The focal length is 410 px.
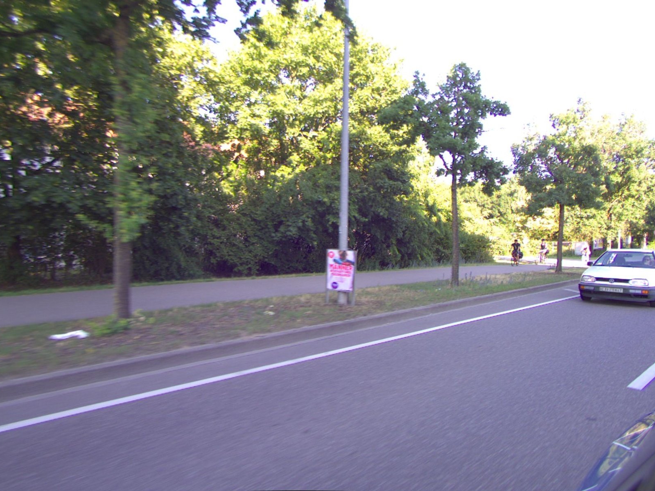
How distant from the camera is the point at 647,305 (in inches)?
405

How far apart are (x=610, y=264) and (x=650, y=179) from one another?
651 inches

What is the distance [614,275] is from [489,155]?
475 cm

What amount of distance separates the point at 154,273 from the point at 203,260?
11.7 ft

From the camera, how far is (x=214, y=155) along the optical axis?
1896 cm

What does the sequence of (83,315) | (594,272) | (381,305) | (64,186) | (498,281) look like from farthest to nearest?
(498,281)
(594,272)
(64,186)
(381,305)
(83,315)

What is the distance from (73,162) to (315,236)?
355 inches

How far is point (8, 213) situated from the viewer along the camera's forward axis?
911 centimetres

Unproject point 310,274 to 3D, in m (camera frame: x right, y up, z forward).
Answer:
(-0.60, -1.00, 14.37)

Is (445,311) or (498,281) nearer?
(445,311)

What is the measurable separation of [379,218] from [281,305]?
12.6 m

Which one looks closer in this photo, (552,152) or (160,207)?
(160,207)

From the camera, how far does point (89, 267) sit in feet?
51.7

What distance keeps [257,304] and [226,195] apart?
9905 millimetres

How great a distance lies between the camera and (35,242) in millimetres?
14194

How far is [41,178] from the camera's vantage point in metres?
8.91

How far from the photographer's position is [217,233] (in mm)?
16158

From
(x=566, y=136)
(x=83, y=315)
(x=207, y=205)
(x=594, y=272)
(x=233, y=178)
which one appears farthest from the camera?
(x=566, y=136)

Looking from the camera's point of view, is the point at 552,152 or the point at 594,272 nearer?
the point at 594,272

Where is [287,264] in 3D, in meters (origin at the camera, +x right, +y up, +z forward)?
(-1.89, -0.86, 19.07)

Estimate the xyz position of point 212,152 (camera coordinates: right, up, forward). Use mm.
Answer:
(-4822, 3740, 16666)

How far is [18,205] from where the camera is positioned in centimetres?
881

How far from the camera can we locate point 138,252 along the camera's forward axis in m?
14.6
